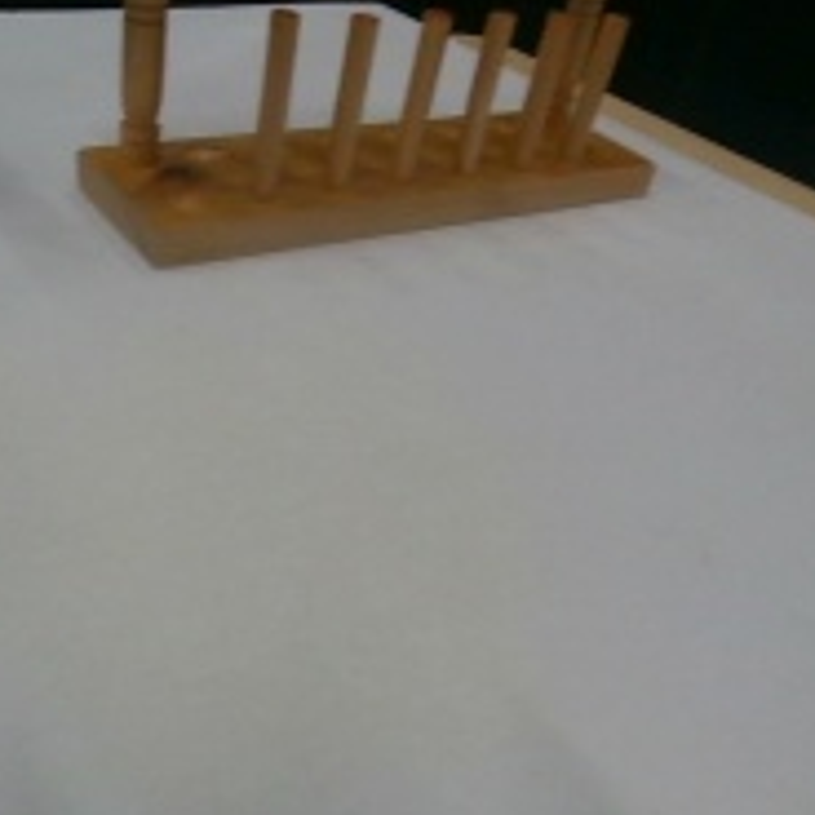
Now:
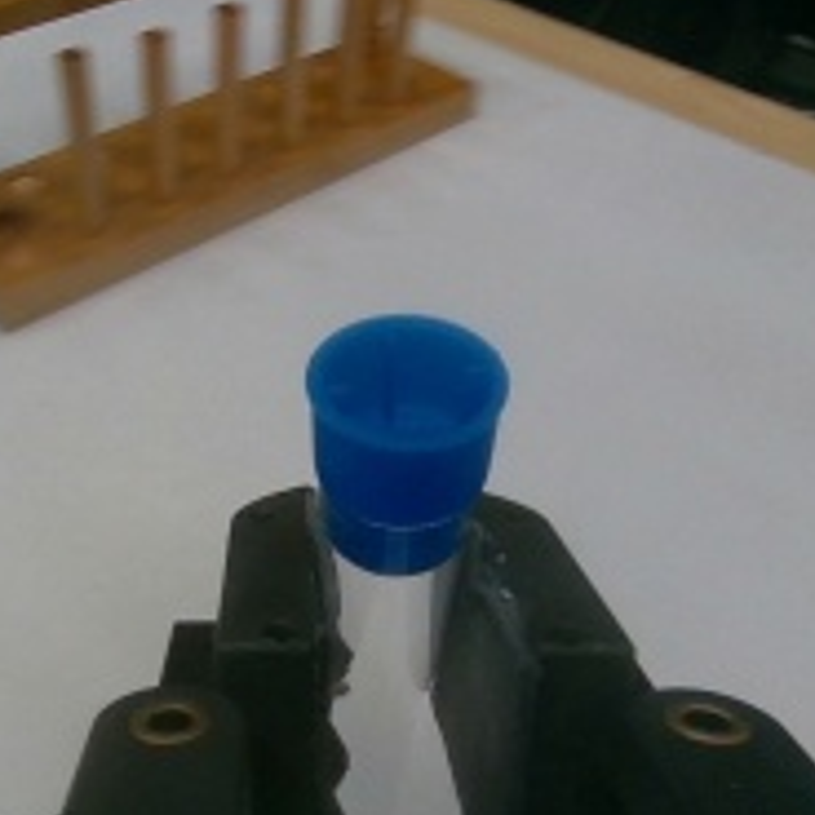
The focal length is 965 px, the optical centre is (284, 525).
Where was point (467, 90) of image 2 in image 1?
[643, 168]
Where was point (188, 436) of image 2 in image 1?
[318, 385]
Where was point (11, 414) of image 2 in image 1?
[146, 329]
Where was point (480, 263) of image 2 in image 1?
[635, 312]
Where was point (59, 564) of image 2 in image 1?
[167, 461]
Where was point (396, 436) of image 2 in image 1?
moved
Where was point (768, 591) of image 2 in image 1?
out of view
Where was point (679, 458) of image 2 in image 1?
out of view
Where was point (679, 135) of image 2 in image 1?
out of view
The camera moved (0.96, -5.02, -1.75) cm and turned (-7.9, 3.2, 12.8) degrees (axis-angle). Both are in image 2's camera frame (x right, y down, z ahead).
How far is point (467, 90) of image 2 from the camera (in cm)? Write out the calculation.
Same point in image 1: (643, 168)
Lens distortion: small
With the camera's turn undone = (643, 168) rotated by (7.9, -3.2, -12.8) degrees = (499, -54)
Shift in y = -54 - 90 = -144 px
Pixels from centre = -54 - 525 = -579 px
Depth = (focal length * move down - pixels from centre * move ahead) / shift = (965 * (-5.02) - (-579) * (-1.75)) / (-144) = (-4844.3 - 1013.25) / (-144) = -5857.55 / (-144) = 40.7 cm
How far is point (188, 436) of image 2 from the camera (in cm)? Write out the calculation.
Same point in image 1: (318, 385)
Lens distortion: small
With the camera's turn undone = (318, 385) rotated by (7.9, -3.2, -12.8) degrees = (217, 248)
Shift in y = 248 - 436 = -188 px
Pixels from centre = 248 - 525 = -277 px
Depth = (focal length * move down - pixels from centre * move ahead) / shift = (965 * (-5.02) - (-277) * (-1.75)) / (-188) = (-4844.3 - 484.75) / (-188) = -5329.05 / (-188) = 28.3 cm
